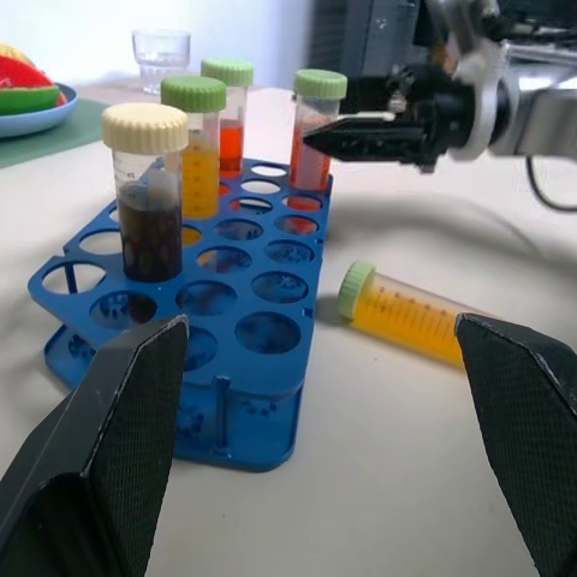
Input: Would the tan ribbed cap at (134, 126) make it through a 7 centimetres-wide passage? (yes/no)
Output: Yes
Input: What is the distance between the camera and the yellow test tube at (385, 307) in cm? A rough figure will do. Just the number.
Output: 27
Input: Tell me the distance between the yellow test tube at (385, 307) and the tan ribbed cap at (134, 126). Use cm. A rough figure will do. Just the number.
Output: 16
